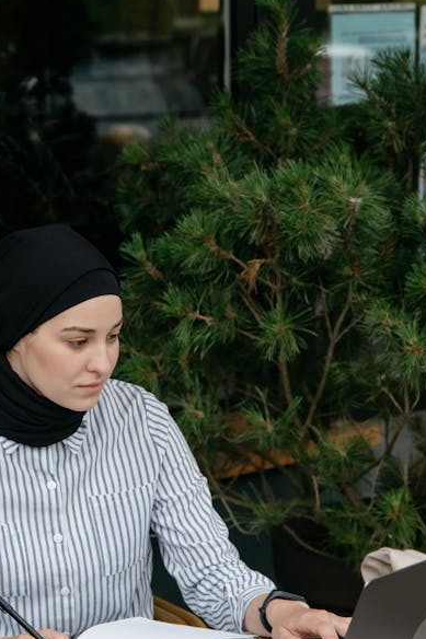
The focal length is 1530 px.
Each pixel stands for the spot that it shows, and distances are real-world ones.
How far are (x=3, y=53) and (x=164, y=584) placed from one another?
1329mm

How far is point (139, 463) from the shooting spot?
2.43 meters

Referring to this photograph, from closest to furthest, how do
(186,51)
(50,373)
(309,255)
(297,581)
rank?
1. (50,373)
2. (309,255)
3. (297,581)
4. (186,51)

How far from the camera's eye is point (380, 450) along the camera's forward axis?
10.8 ft

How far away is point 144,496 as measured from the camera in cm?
241

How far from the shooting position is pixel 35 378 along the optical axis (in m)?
2.27

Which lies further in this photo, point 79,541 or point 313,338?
point 313,338

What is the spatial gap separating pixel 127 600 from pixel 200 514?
18 cm

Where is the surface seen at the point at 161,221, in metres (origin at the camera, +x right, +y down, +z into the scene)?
(-0.11, -0.21, 3.35)

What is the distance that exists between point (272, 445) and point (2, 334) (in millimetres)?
840

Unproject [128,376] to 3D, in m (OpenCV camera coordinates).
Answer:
(-0.17, 0.11, 3.02)

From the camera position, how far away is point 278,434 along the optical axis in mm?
2991

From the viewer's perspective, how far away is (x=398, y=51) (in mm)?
3290

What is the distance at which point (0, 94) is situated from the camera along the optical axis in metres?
3.65

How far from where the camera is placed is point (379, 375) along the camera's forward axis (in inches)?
121

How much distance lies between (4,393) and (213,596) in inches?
18.3

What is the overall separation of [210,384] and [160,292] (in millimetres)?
213

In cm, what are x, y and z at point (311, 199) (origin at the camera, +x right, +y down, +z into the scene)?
(18, -22, 281)

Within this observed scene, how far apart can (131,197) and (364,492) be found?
0.81 meters

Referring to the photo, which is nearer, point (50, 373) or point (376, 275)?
point (50, 373)

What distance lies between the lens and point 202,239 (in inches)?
115

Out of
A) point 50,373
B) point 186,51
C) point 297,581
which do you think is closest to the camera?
point 50,373

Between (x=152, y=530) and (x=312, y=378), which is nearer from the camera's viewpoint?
(x=152, y=530)
